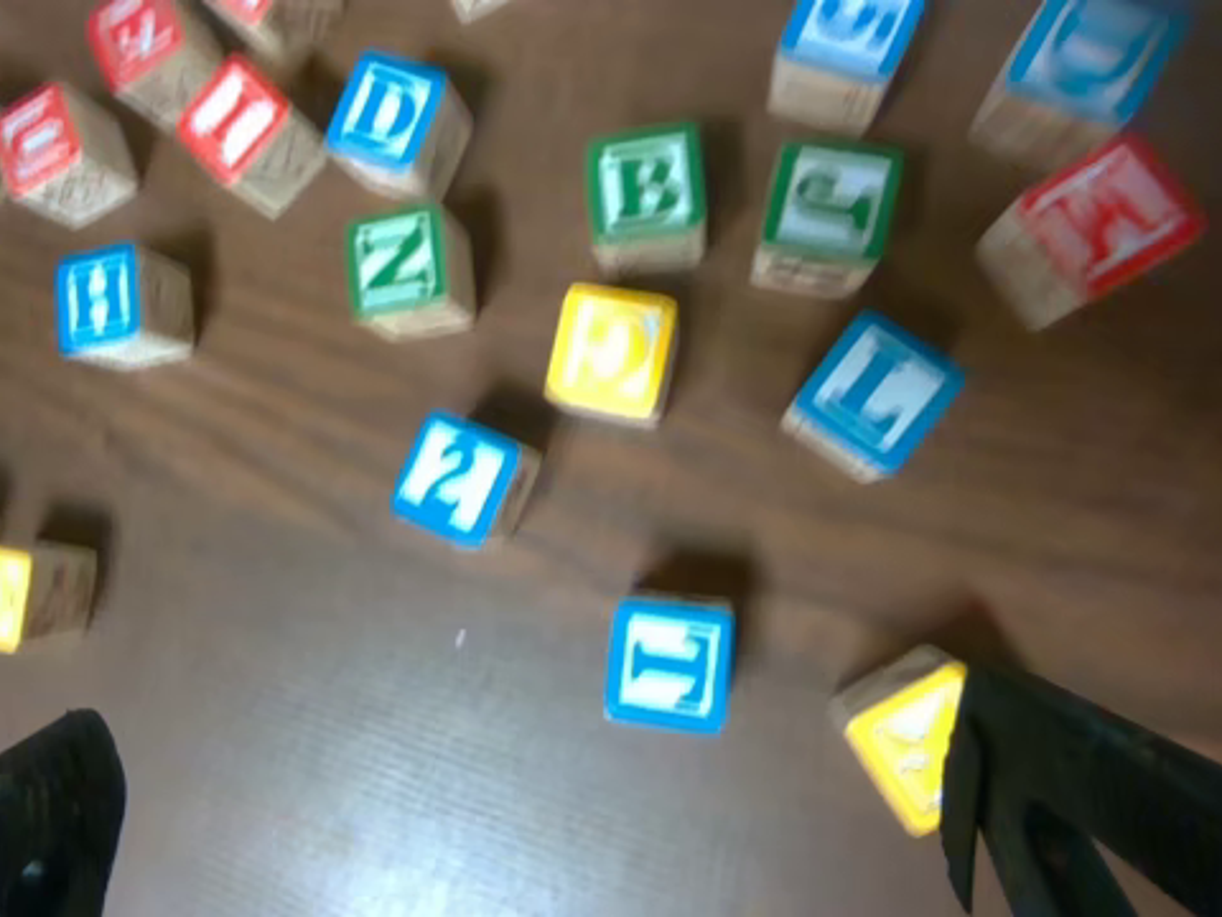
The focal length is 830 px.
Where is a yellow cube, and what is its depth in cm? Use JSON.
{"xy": [614, 329], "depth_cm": 22.1}
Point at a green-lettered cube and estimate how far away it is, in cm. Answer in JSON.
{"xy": [826, 233], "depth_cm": 21.1}
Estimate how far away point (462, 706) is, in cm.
25.3
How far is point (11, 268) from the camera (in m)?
0.31
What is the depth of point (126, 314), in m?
0.26
